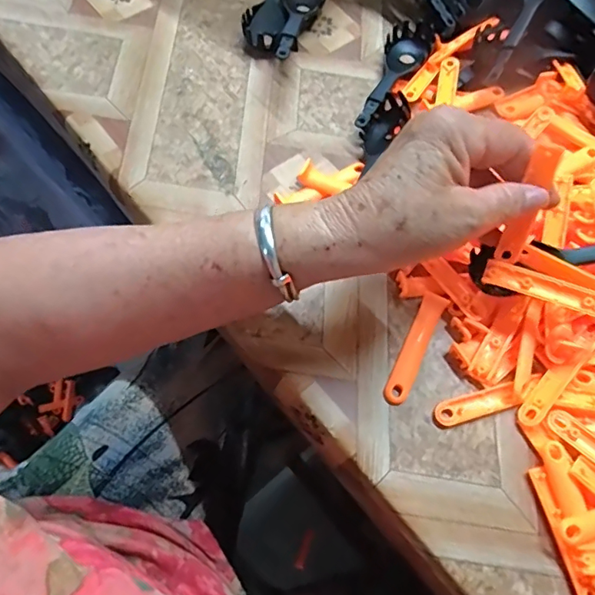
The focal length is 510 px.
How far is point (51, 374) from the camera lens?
0.986ft

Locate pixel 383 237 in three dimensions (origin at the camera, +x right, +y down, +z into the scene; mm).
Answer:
(41, -29, 244)

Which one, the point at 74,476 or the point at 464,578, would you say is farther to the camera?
the point at 74,476

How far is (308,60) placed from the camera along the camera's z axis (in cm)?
42.9

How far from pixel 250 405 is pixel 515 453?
256mm

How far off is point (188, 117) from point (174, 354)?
21.2 centimetres

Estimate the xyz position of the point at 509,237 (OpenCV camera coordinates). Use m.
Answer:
(0.126, -0.035, 0.300)

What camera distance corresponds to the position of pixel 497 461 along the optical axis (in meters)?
0.304

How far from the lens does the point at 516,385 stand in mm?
312

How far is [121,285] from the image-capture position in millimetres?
256

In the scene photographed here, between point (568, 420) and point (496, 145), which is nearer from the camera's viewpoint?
point (496, 145)

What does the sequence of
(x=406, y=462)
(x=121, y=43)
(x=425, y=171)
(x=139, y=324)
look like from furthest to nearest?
(x=121, y=43), (x=406, y=462), (x=139, y=324), (x=425, y=171)

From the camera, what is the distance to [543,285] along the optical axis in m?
0.301

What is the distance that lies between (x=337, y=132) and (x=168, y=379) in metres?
0.264

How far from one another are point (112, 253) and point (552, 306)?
0.889ft

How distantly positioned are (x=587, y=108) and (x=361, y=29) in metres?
0.199

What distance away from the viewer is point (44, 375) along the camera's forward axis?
29.9 centimetres

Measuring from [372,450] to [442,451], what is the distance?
4.3 centimetres

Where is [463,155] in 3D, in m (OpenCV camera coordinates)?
(0.081, -0.069, 0.247)

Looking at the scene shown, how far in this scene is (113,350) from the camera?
11.46 inches

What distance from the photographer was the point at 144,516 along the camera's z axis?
0.413 metres

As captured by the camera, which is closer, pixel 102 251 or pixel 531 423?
pixel 102 251

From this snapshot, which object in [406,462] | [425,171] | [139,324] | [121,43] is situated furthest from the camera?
[121,43]
